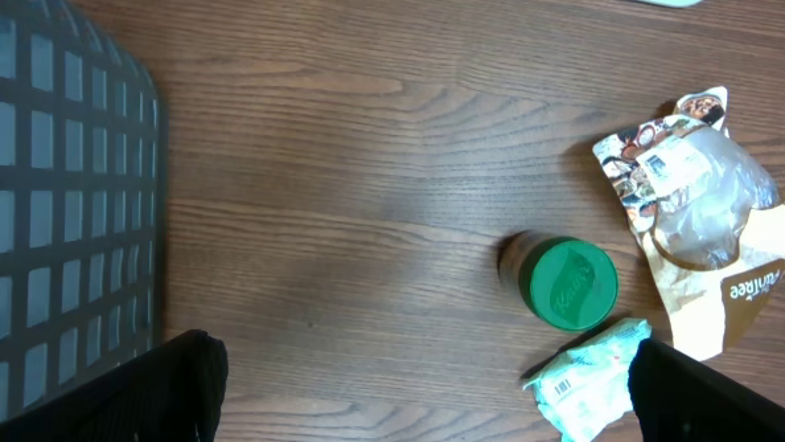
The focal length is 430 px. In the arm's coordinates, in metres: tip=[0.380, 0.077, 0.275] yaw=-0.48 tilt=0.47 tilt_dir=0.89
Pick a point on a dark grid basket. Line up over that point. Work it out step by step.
Dark grid basket: at (83, 125)
Where the gripper would land: (392, 244)
Error right in the image ≈ -0.164 m
Error up in the image ≈ 0.075 m
Image right, in the arm's axes = (cos(yaw), sin(yaw)) = (cos(-0.48), sin(-0.48)) = (0.887, -0.462)
Image up, in the arm's axes = (-sin(yaw), cos(yaw)) = (0.462, 0.887)
Move = error right × image right + error up × image up = -0.164 × (0.887, -0.462) + 0.075 × (0.462, 0.887) = (-0.111, 0.142) m
Target = tip + move = (0.380, 0.077) + (-0.111, 0.142) = (0.269, 0.219) m
Distance to move = √((-0.111)² + 0.142²) = 0.180 m
Already lined up (within 0.02 m)? 0.180 ≥ 0.02, so no
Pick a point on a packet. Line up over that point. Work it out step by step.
Packet: at (711, 222)
Where the gripper would land: (392, 244)
Error right in the image ≈ 0.267 m
Error up in the image ≈ 0.020 m
Image right, in the arm's axes = (cos(yaw), sin(yaw)) = (cos(-0.48), sin(-0.48)) = (0.887, -0.462)
Image up, in the arm's axes = (-sin(yaw), cos(yaw)) = (0.462, 0.887)
Move = error right × image right + error up × image up = 0.267 × (0.887, -0.462) + 0.020 × (0.462, 0.887) = (0.246, -0.106) m
Target = tip + move = (0.380, 0.077) + (0.246, -0.106) = (0.626, -0.029) m
Distance to move = √(0.246² + (-0.106)²) = 0.268 m
Already lined up (within 0.02 m)? 0.268 ≥ 0.02, so no
